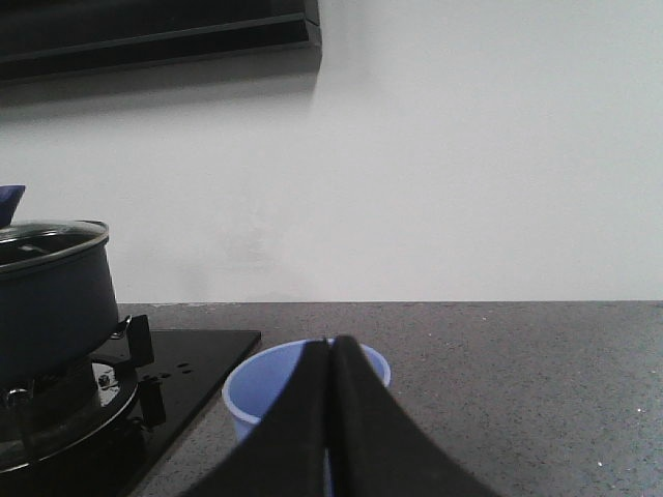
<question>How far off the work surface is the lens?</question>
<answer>approximately 23.7 centimeters</answer>
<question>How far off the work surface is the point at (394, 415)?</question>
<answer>approximately 19.3 centimeters</answer>
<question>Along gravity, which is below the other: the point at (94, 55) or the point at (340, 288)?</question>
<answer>the point at (340, 288)</answer>
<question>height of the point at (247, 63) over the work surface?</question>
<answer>approximately 29.5 centimeters</answer>
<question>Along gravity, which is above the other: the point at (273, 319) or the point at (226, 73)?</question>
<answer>the point at (226, 73)</answer>
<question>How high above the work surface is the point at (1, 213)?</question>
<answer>approximately 18.0 centimeters</answer>
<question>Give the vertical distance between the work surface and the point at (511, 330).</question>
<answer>approximately 0.0 centimeters</answer>
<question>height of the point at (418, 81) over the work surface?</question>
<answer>approximately 25.6 centimeters</answer>
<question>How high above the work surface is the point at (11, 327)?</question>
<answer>approximately 11.0 centimeters</answer>
